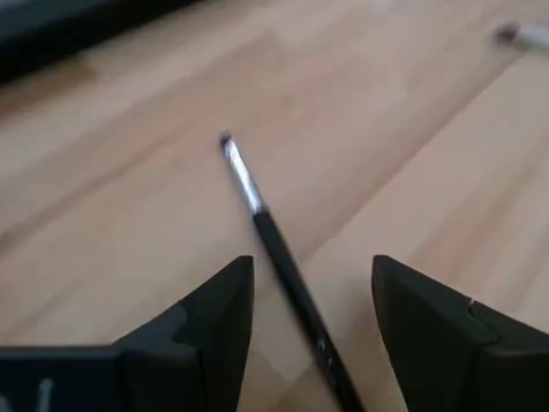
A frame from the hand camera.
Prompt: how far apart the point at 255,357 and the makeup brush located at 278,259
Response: ~1.2 in

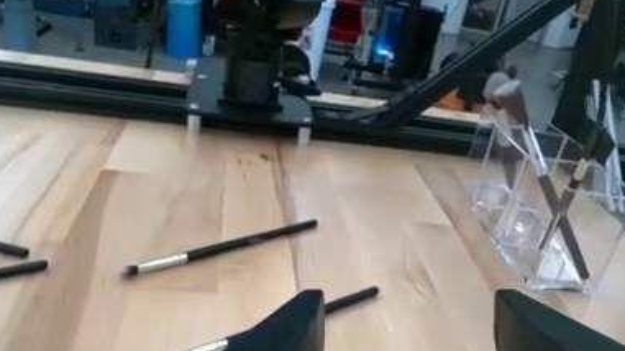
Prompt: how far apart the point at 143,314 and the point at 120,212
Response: ~4.3 in

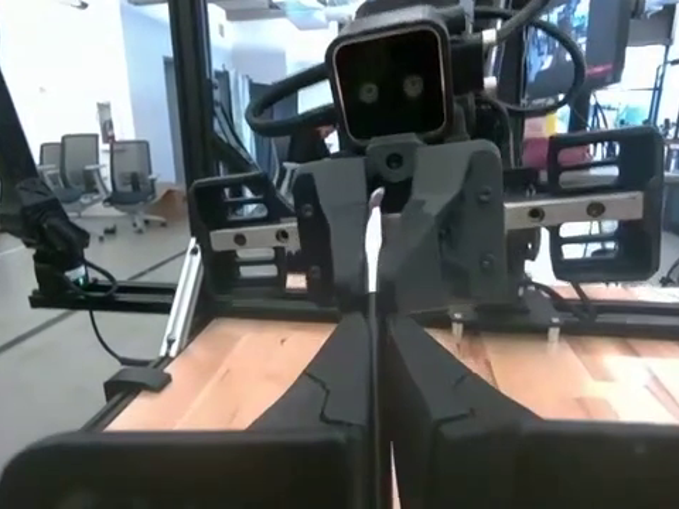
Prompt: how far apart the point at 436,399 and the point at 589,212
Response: ~5.0 in

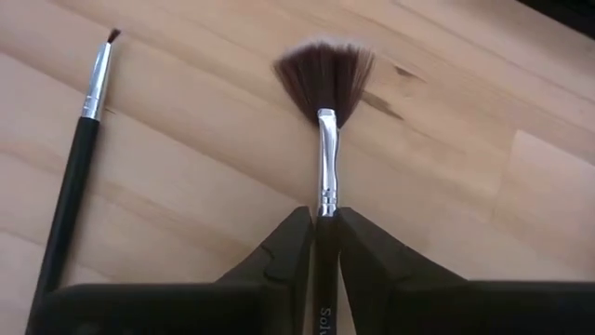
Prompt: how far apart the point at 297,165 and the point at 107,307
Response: ~2.7 in

